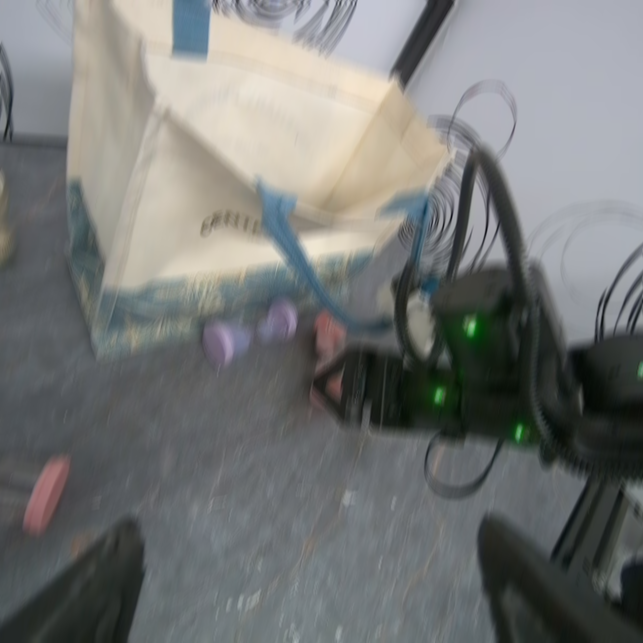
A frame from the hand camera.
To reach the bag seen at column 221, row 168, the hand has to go left.
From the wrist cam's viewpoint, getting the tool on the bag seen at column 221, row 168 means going up.
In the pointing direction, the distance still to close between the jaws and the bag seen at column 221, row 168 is 19.0 cm.
